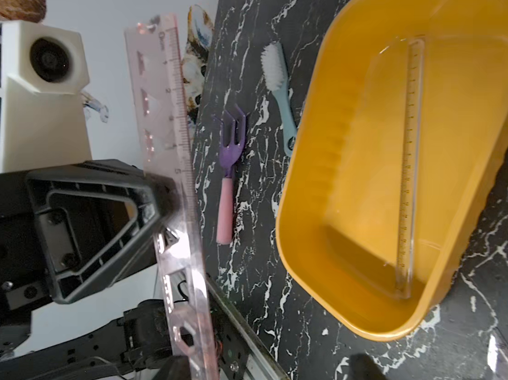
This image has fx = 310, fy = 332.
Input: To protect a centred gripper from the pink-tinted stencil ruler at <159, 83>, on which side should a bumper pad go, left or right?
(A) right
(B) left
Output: B
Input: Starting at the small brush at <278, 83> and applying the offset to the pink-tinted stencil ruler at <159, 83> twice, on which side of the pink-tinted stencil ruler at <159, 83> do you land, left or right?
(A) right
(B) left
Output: B
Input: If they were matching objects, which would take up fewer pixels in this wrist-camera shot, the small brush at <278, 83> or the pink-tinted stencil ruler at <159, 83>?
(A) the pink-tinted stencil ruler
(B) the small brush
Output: B
